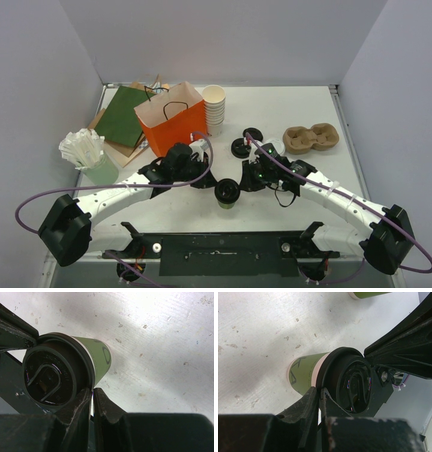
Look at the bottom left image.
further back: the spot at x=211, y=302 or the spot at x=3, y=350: spot at x=211, y=302
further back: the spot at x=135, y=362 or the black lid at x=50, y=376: spot at x=135, y=362
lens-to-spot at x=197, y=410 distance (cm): 22.7
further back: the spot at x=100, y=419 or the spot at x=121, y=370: spot at x=121, y=370
